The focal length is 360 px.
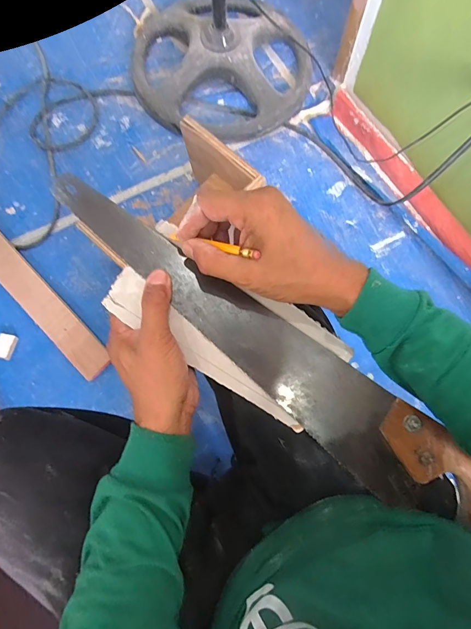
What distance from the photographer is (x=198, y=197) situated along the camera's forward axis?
0.294 metres

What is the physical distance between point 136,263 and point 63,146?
2.527ft

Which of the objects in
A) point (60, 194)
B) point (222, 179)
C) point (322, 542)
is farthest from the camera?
point (222, 179)

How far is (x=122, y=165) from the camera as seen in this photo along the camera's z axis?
931 millimetres

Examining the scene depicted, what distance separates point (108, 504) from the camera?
12.13 inches

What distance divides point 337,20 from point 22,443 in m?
1.283

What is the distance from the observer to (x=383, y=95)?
86.9 centimetres

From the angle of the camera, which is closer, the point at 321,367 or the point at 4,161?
the point at 321,367

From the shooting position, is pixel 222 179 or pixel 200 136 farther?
pixel 222 179

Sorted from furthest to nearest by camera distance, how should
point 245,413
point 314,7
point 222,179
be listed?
point 314,7 → point 222,179 → point 245,413

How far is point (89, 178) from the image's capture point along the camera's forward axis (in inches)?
36.26

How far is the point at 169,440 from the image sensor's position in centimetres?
31.8

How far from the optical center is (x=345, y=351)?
0.366 meters

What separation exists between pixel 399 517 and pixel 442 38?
33.42 inches

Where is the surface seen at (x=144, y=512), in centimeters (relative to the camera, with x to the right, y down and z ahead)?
(-7.7, 16.9, 30.0)

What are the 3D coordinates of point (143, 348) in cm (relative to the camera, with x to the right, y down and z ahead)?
(-8.3, 3.2, 32.8)

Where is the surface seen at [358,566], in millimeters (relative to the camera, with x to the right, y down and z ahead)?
(97, 199, 270)

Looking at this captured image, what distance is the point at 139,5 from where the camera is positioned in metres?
1.046

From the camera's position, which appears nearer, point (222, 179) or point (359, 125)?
point (222, 179)

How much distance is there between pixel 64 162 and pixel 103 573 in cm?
92.6

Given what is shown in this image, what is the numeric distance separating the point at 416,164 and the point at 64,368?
0.999 m

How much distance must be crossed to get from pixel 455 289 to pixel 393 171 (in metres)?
0.331

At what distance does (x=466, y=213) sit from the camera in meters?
0.829
